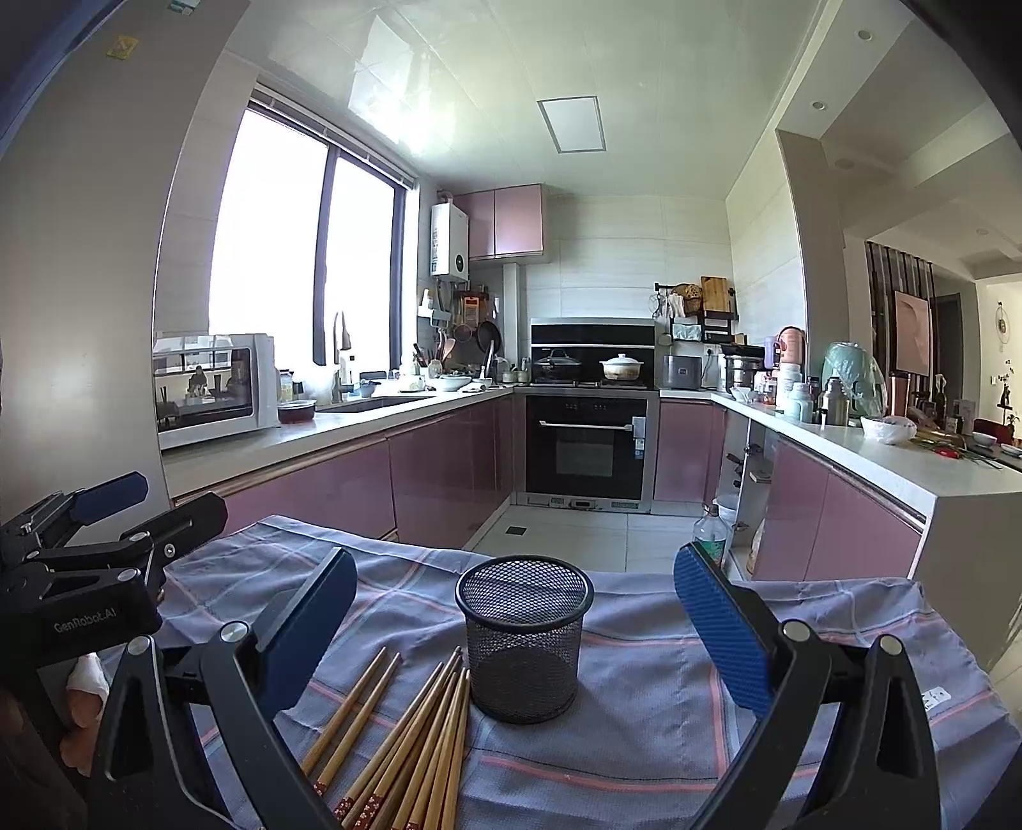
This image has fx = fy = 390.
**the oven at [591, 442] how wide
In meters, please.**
0.824 meters.

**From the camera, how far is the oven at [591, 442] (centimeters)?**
239.8 centimeters.

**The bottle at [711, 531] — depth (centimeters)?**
159.4 centimeters.

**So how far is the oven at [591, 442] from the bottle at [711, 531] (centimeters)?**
99.3 centimeters.

